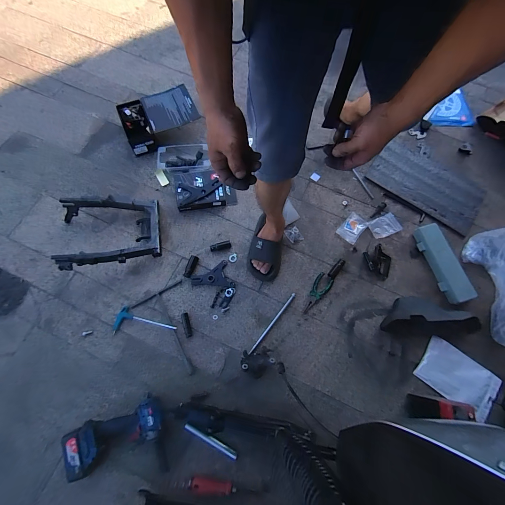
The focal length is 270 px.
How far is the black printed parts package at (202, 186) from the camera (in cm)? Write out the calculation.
Edges: (175, 197), (234, 190)
Real size across the line of sight ≈ 22.6 cm
Apparent size = √((234 − 175)² + (197 − 190)²) = 59 px
Distance = focal length × real size / apparent size = 270 × 22.6 / 59 = 103.4 cm
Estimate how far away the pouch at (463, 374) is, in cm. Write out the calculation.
Edges: (424, 353), (493, 403)
Real size across the line of sight ≈ 27.1 cm
Apparent size = √((493 − 424)² + (403 − 353)²) = 85 px
Distance = focal length × real size / apparent size = 270 × 27.1 / 85 = 86.1 cm
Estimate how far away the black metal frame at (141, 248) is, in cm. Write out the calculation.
Edges: (50, 257), (161, 251)
Real size across the line of sight ≈ 37.5 cm
Apparent size = √((161 − 50)² + (257 − 251)²) = 111 px
Distance = focal length × real size / apparent size = 270 × 37.5 / 111 = 91.2 cm
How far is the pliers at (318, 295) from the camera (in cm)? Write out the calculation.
Edges: (329, 277), (303, 313)
Real size across the line of sight ≈ 15.1 cm
Apparent size = √((329 − 303)² + (313 − 277)²) = 44 px
Distance = focal length × real size / apparent size = 270 × 15.1 / 44 = 92.7 cm
